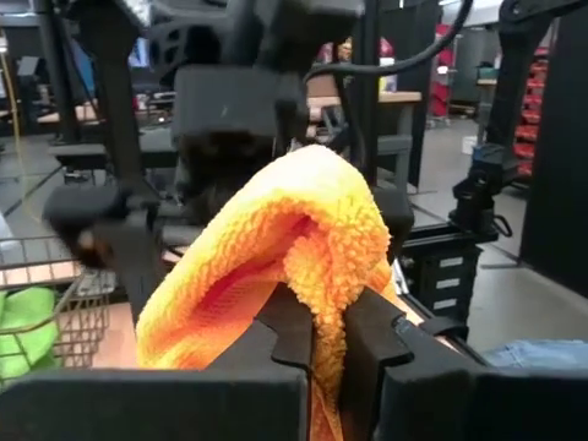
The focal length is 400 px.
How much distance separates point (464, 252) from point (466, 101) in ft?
17.367

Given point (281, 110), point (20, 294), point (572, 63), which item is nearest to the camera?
point (281, 110)

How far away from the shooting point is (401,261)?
0.708 metres

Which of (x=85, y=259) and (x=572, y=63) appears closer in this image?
(x=85, y=259)

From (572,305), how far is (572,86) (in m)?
1.086

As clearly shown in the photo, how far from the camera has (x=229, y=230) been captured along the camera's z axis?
3.52 inches

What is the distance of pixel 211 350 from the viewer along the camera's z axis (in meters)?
0.100

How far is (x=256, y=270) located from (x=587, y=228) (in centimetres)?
239.9

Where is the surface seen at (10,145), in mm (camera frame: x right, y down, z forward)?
(-3543, -942, 4804)

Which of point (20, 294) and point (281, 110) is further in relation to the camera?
point (20, 294)

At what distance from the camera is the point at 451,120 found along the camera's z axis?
546.3 cm

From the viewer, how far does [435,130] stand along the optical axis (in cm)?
528.6

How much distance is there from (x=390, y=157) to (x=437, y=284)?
2468mm

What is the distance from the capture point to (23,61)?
15.401 feet

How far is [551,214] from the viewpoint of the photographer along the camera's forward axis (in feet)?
7.173

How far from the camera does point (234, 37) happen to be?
0.715ft

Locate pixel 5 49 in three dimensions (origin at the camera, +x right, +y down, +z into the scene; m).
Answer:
(-3.410, -2.021, 4.549)
